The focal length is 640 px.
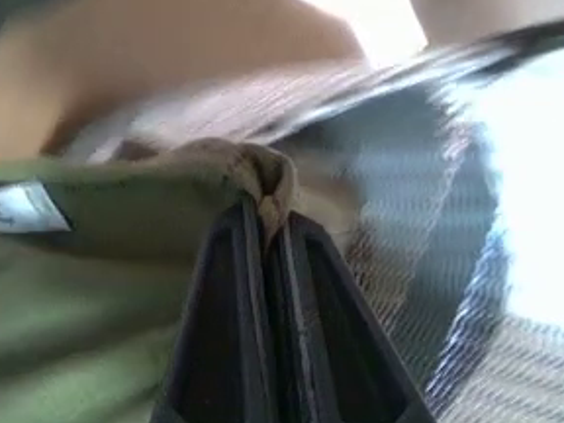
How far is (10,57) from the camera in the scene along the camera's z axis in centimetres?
55.9

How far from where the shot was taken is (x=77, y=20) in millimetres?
592

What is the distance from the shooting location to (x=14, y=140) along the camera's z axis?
0.57 m

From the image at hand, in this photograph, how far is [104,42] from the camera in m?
0.61
